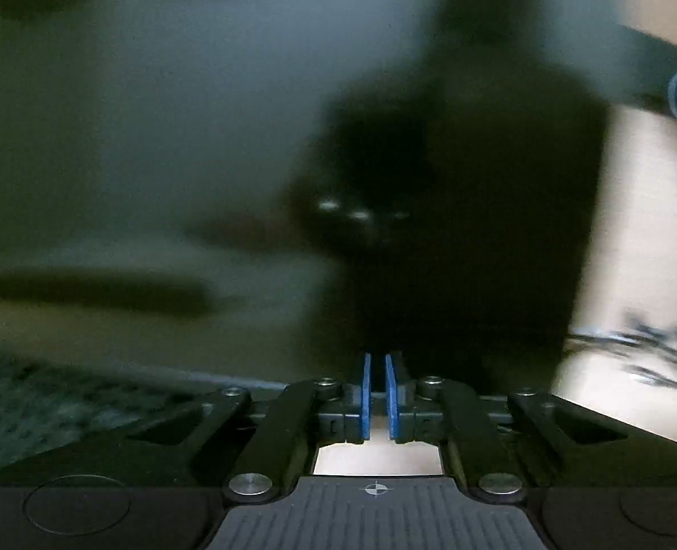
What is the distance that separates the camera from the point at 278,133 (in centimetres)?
20.8

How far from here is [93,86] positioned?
0.662ft

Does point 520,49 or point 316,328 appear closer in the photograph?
point 520,49

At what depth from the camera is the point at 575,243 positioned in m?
0.21

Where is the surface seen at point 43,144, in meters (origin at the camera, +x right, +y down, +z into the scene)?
(-0.191, -0.080, 0.215)

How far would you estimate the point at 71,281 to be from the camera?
0.25m

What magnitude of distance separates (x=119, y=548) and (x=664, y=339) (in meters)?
0.59

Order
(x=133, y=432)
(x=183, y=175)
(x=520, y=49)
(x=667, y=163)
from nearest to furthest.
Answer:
(x=133, y=432) → (x=520, y=49) → (x=183, y=175) → (x=667, y=163)

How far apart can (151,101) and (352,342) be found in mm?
180

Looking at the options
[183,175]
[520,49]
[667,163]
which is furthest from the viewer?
[667,163]

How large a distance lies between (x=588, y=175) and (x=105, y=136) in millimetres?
277

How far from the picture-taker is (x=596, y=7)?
0.17m

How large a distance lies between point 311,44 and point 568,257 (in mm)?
182

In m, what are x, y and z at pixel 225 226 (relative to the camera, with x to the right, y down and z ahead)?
(-0.063, -0.026, 0.229)

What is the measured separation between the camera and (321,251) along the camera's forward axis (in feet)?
0.75

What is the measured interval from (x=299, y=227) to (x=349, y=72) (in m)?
0.09

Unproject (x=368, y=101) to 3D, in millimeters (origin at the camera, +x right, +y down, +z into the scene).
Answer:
(14, -86, 199)

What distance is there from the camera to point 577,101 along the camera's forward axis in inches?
7.39

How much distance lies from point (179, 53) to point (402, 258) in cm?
16.6

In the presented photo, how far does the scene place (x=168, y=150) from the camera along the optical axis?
214mm

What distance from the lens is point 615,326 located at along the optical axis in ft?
1.54

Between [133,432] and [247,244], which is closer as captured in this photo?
[133,432]

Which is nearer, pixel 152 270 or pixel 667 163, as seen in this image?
pixel 152 270
